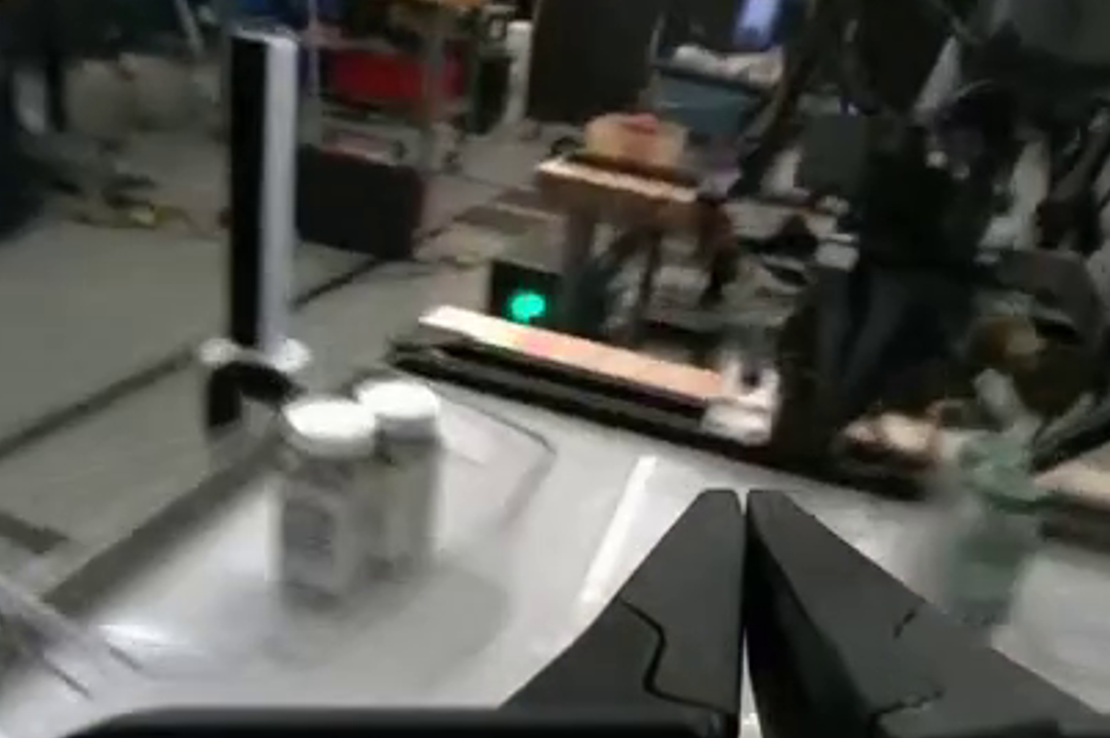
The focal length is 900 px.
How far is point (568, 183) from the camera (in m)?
1.858
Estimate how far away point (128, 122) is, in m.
4.448
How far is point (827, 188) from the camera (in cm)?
38.6
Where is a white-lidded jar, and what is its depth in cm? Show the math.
Pixel: (400, 403)
Edge pixels: (396, 382), (414, 563)
Span in the image = sqrt((414 - 396)^2 + (563 - 382)^2) = 182 px
Actual span: about 11.4 cm
Depth = focal length * actual span / span in the image = 900 * 11.4 / 182 = 56.4 cm
